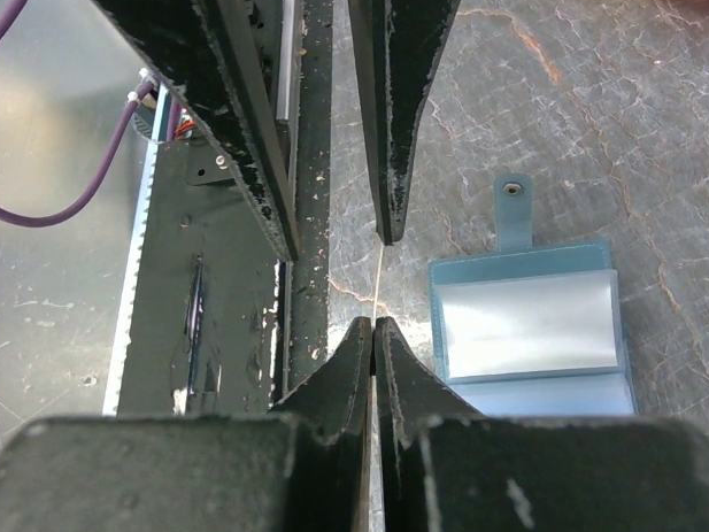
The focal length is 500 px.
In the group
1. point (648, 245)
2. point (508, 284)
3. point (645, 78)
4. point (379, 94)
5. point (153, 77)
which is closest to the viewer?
point (379, 94)

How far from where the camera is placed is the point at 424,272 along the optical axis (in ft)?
1.034

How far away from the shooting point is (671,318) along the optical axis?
261 mm

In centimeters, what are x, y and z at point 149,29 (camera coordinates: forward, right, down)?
(7.9, -3.2, -3.7)

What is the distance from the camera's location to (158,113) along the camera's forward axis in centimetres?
44.2

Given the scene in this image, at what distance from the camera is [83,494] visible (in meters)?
0.032

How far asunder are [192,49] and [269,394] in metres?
0.263

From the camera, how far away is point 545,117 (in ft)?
1.077

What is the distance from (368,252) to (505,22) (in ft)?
0.675

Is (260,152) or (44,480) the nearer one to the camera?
(44,480)

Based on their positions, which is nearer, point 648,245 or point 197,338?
point 648,245

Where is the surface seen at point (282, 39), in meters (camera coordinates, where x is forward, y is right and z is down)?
(0.426, -0.061, -0.193)

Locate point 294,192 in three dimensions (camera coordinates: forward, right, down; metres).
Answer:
(0.377, -0.044, -0.055)

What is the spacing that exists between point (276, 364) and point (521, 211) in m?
0.180

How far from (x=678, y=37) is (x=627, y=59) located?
1.38 inches

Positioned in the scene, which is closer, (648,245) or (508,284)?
(508,284)

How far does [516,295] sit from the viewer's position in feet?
0.844

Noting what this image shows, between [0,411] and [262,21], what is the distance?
36.9 centimetres

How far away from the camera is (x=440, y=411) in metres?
0.078

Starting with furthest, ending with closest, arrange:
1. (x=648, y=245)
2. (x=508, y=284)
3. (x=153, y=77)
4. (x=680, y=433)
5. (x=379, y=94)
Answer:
(x=153, y=77) → (x=648, y=245) → (x=508, y=284) → (x=379, y=94) → (x=680, y=433)

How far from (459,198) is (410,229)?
3.8cm

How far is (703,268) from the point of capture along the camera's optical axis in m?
0.265

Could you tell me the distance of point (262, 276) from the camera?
349 millimetres
